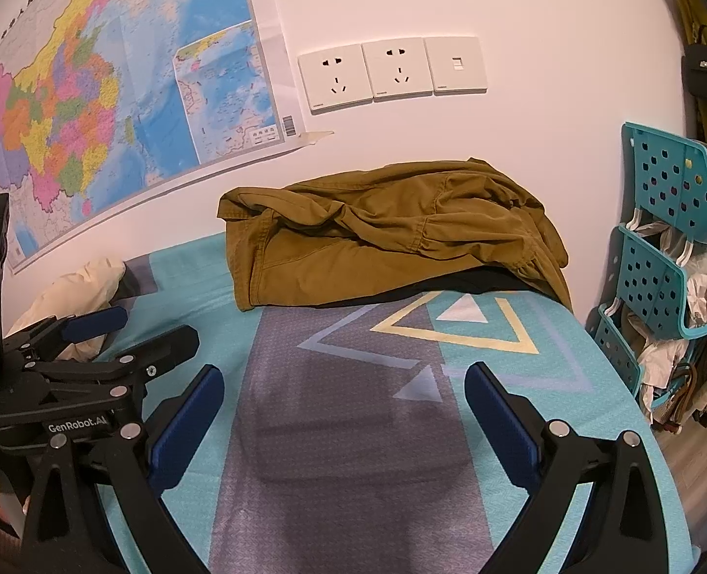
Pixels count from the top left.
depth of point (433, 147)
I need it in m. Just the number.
0.366
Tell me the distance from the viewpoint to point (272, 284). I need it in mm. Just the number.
297
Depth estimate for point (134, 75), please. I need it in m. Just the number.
0.266
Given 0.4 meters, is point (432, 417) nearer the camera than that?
Yes
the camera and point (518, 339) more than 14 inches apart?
No
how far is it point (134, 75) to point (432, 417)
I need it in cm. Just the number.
55.3
